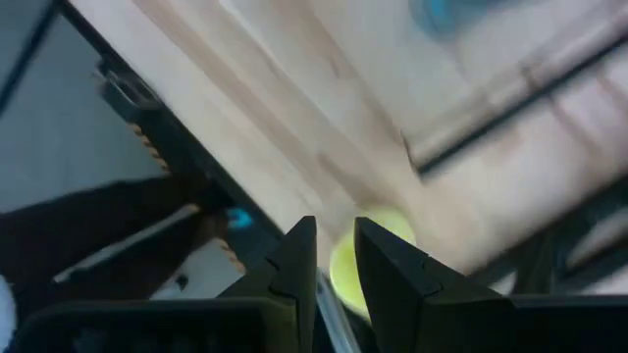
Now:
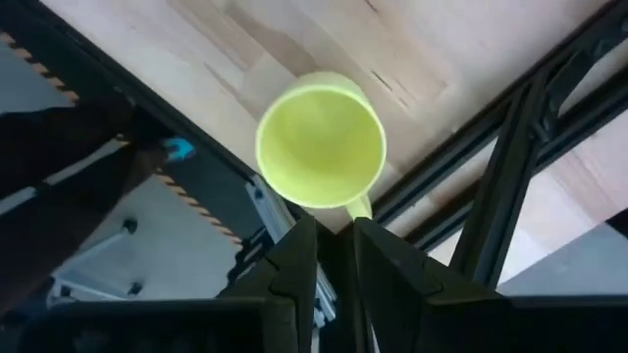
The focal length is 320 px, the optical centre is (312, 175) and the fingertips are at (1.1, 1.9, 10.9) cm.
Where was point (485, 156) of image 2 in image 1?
[511, 281]
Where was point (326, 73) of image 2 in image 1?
[384, 206]
